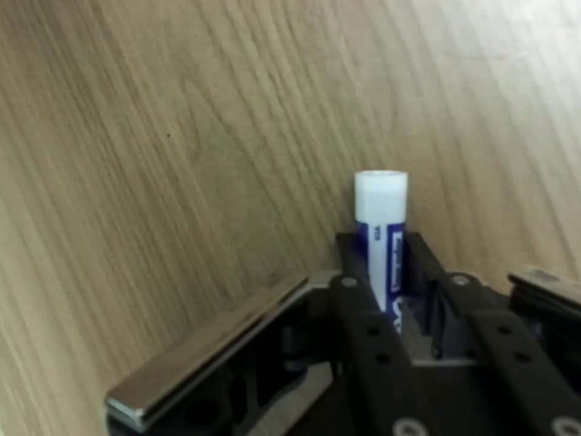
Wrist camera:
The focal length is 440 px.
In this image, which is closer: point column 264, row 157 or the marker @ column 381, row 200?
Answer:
The marker @ column 381, row 200
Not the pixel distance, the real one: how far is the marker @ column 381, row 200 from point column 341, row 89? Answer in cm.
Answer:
4.8 cm
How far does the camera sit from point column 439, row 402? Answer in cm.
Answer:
8.4 cm
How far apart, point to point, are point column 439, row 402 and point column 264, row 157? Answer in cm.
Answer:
12.6 cm
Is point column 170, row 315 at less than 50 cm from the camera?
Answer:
Yes
